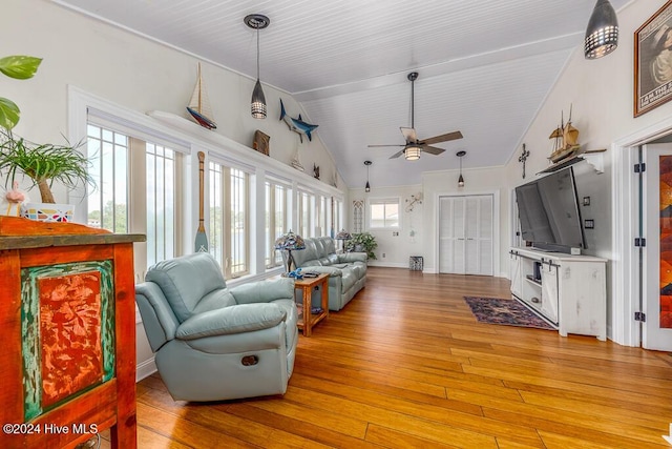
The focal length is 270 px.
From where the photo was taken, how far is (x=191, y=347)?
1679mm

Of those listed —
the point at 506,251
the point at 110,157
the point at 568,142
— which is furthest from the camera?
the point at 506,251

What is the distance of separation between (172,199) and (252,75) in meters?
1.78

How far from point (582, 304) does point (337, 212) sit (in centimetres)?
520

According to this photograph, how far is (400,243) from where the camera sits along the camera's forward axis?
764 cm

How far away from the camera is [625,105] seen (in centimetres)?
262

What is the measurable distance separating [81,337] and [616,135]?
430cm

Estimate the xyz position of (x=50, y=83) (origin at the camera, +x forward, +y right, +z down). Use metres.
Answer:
(1.64, -1.75, -0.86)

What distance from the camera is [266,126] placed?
12.6 ft

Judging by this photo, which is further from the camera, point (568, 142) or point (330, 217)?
point (330, 217)

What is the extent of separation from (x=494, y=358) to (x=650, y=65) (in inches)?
114

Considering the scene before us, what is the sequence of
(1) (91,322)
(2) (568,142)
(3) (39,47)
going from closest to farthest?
(1) (91,322) < (3) (39,47) < (2) (568,142)

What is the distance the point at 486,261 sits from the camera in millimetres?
6492

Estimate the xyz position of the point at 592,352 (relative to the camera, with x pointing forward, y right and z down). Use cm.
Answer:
(257, 246, 123)

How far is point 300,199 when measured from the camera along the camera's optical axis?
202 inches

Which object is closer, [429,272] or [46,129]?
[46,129]

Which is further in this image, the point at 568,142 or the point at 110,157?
the point at 568,142

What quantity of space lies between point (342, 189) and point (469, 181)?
128 inches

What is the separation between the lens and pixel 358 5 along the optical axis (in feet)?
7.29

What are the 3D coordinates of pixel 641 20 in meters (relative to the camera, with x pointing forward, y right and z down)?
(2.42, 2.76, -1.84)

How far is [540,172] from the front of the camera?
3980 mm

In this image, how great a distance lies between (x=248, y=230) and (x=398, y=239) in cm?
500

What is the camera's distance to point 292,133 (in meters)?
4.67
